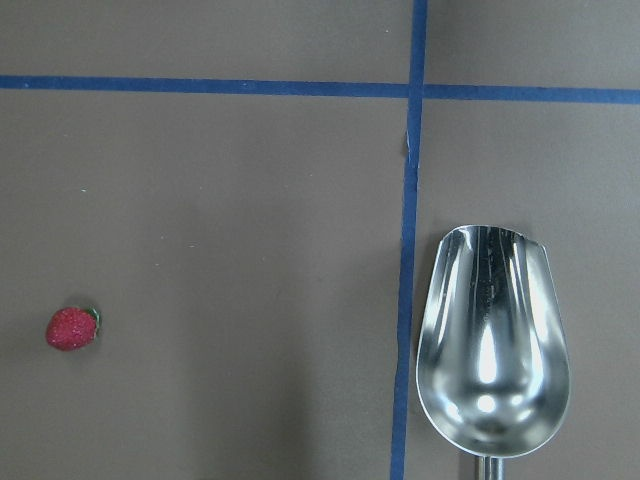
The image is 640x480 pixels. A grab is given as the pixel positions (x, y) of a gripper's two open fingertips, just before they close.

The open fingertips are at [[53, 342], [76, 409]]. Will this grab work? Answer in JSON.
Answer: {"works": false, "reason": "finger_hits_object"}

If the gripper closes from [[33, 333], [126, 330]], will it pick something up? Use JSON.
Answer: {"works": true}

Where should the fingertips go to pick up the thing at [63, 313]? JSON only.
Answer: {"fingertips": [[65, 292], [92, 357]]}

